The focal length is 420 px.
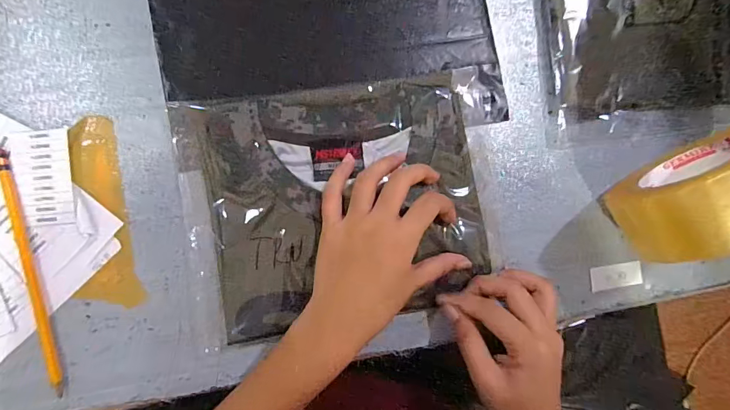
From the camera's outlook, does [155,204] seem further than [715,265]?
No

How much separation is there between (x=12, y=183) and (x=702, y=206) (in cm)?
47.6

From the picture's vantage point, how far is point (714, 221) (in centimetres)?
26.2

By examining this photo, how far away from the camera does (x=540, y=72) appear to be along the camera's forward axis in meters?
0.365

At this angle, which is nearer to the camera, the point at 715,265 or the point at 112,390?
the point at 112,390

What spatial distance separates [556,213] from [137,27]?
1.238 feet

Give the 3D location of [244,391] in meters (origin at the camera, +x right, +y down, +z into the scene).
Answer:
(-0.085, 0.131, 0.293)

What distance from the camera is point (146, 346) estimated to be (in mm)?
316

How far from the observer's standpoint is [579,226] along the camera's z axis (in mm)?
365

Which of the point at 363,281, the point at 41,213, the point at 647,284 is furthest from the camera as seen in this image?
the point at 647,284

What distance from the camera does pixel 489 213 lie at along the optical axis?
35.4 cm

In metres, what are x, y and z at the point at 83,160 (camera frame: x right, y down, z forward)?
(-0.212, -0.034, 0.315)

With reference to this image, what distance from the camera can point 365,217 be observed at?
295 millimetres

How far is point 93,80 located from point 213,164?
11.4cm

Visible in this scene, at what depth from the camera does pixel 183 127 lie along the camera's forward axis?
0.325 meters

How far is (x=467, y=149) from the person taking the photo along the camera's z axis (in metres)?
0.347

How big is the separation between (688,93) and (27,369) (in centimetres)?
58.6

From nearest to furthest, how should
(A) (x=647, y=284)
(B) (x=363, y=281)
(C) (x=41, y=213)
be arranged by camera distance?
(B) (x=363, y=281), (C) (x=41, y=213), (A) (x=647, y=284)

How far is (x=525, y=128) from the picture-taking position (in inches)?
14.31

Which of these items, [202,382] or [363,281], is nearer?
[363,281]

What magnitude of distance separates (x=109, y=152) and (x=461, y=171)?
0.904ft

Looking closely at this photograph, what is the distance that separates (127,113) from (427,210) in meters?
0.241

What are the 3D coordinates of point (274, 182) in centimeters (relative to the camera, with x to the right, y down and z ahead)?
(-7.0, -1.7, 31.9)
